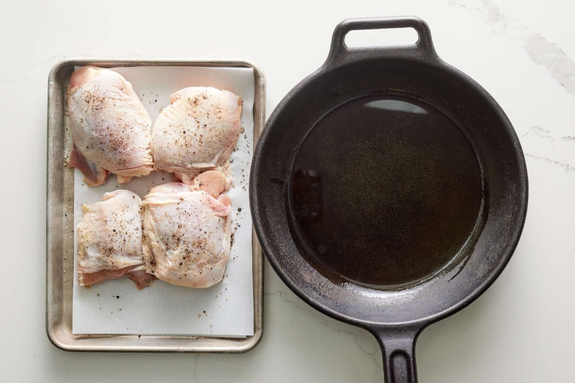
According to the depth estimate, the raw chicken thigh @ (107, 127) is 75.6 centimetres from the camera.
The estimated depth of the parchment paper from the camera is 77.1 centimetres.
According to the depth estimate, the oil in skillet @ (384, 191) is 77.0 centimetres from the camera.
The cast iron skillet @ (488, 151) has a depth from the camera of 76.9 centimetres.
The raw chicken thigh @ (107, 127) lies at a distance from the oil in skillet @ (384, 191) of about 31.7 centimetres.
